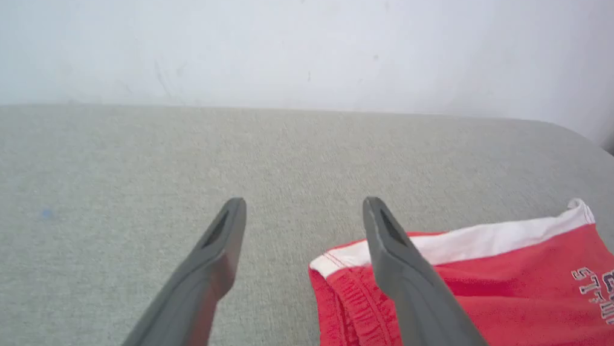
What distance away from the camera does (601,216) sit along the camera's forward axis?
1.139ft

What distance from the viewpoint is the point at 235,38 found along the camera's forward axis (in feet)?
1.715

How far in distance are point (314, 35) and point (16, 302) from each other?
526mm

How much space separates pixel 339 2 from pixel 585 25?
556 millimetres

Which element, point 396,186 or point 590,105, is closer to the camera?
point 396,186

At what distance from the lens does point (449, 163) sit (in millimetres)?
382

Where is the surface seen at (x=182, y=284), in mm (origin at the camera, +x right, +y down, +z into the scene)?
(-29, 26, 68)

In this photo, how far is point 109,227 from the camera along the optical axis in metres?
0.243

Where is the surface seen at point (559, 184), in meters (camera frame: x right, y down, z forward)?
(0.348, 0.016, 0.387)

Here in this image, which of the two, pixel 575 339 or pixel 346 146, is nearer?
pixel 575 339

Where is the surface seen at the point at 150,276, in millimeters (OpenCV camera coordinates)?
(-114, 75, 215)

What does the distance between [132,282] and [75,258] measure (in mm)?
51

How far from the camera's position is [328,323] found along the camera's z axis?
0.183m

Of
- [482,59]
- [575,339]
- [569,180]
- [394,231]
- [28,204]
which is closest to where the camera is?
[394,231]

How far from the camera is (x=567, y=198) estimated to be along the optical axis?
364mm

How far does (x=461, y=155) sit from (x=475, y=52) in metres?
0.336

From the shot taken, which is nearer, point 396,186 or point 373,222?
point 373,222

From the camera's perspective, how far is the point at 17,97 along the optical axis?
52.7 centimetres

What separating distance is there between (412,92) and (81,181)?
24.03 inches

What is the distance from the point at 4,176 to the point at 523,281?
480mm

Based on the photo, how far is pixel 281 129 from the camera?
0.400 meters

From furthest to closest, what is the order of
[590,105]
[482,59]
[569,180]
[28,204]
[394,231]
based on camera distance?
[590,105] → [482,59] → [569,180] → [28,204] → [394,231]

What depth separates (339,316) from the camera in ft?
0.597
